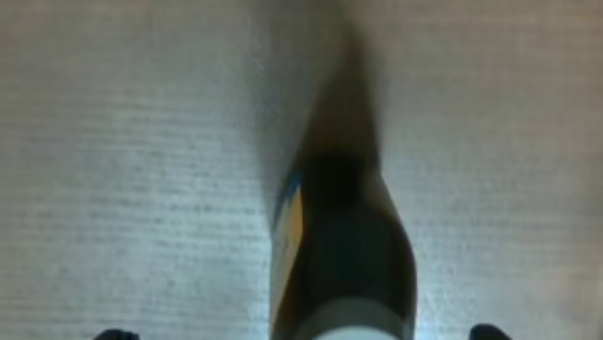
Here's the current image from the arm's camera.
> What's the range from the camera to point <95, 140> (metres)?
about 0.219 metres
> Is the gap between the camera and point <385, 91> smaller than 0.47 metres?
yes
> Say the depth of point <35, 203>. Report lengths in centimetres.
about 22.6 centimetres
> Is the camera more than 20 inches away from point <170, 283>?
no
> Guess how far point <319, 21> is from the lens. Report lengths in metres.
about 0.209 metres
